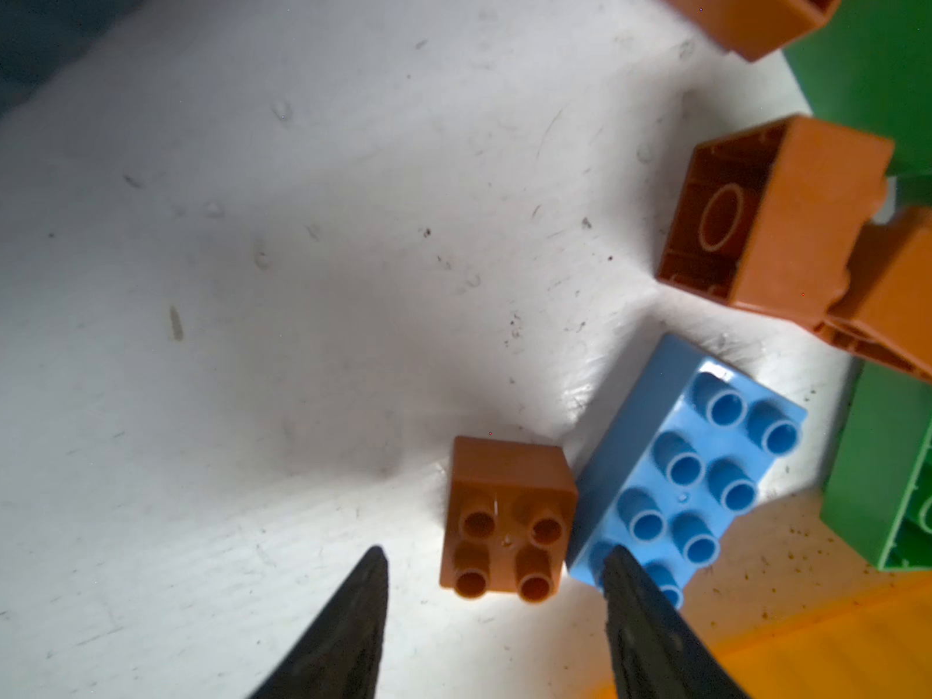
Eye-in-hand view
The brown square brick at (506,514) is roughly 30 mm across.
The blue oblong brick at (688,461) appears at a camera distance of 95 mm.
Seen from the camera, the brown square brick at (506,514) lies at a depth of 96 mm.
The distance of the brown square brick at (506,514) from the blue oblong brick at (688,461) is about 46 mm.
